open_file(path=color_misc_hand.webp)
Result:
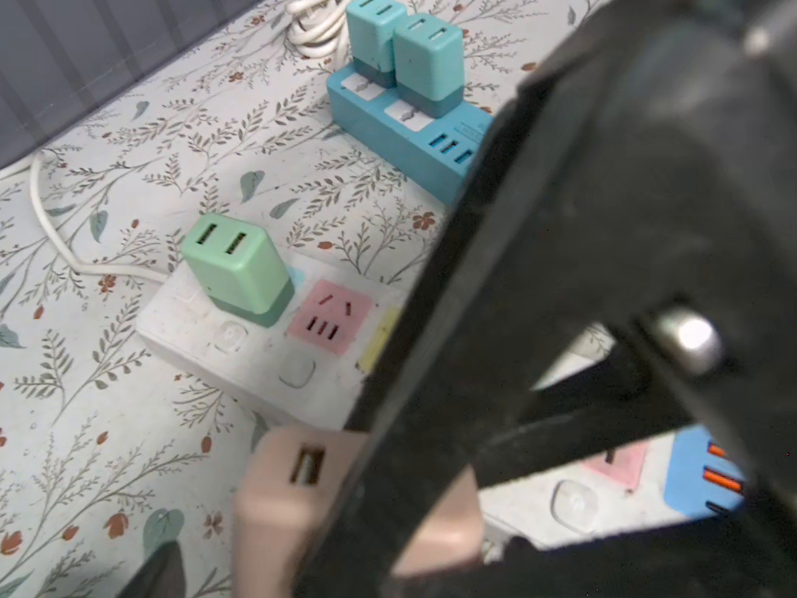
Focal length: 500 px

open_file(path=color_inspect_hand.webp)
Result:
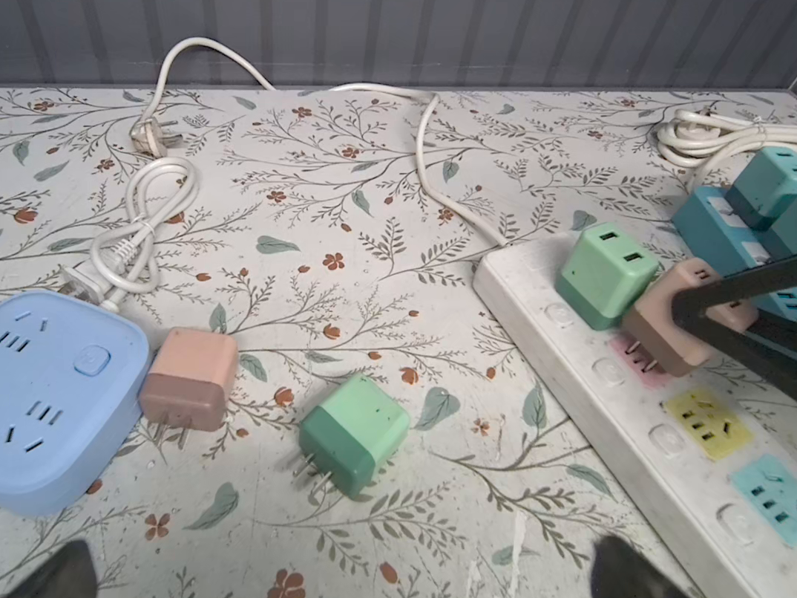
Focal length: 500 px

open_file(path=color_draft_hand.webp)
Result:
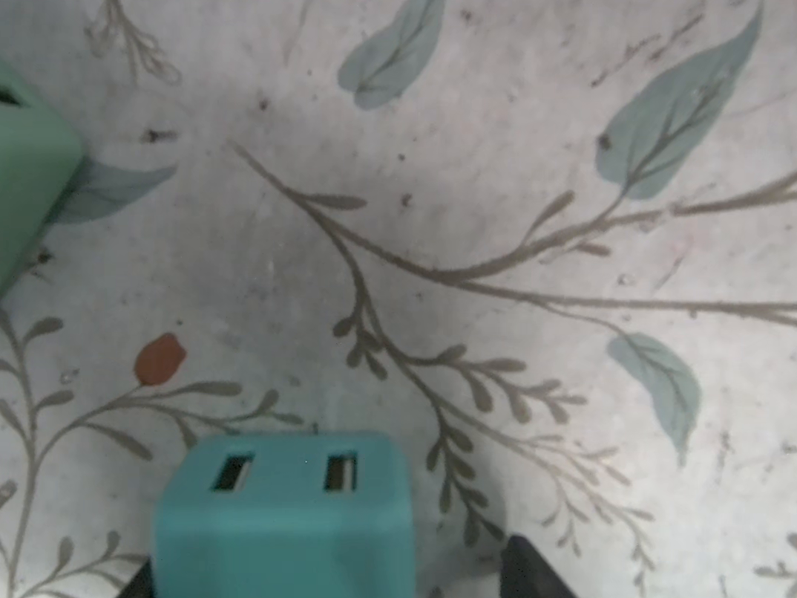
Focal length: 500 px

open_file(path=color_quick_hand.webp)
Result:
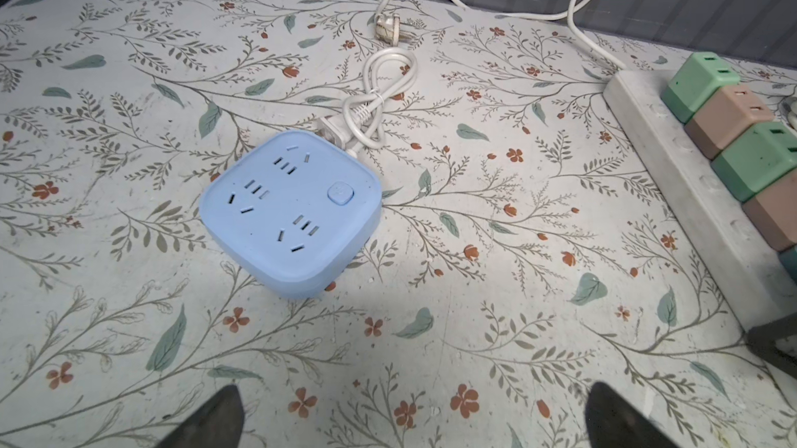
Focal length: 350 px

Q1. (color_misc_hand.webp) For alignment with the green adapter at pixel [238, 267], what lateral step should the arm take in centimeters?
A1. 4.3 left

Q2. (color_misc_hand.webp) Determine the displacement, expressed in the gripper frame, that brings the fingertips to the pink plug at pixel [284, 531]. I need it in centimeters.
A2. 0.8 left / 2.1 up / 0.9 back

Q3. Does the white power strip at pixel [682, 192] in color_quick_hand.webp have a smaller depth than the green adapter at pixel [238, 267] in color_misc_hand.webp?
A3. no

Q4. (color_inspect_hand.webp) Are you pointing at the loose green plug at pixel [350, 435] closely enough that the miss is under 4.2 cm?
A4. no

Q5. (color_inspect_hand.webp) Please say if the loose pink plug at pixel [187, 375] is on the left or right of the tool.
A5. left

